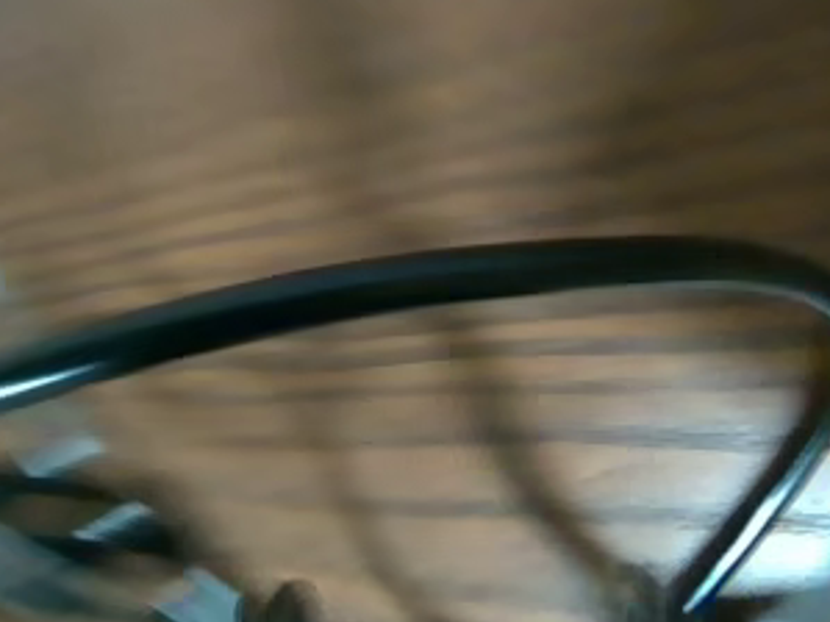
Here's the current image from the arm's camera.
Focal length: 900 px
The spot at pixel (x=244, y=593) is 0.0 centimetres above the table.
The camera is 12.1 centimetres above the table.
